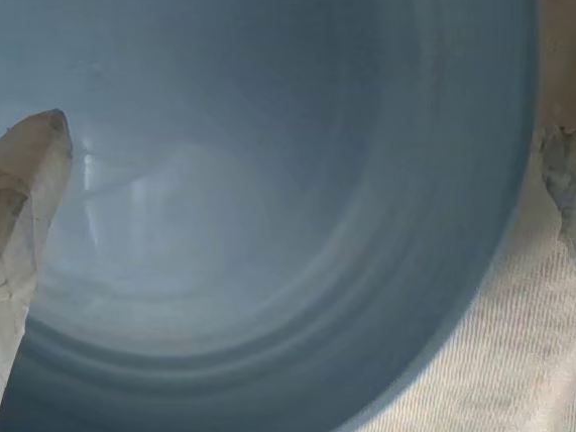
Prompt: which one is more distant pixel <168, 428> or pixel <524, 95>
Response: pixel <168, 428>

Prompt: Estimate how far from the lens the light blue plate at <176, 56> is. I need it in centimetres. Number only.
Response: 13.4

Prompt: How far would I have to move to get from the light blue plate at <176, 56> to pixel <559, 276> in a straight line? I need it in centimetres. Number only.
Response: 8.9

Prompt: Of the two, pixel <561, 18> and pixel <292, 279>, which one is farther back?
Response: pixel <292, 279>

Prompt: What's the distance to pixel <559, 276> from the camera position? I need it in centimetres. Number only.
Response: 12.9

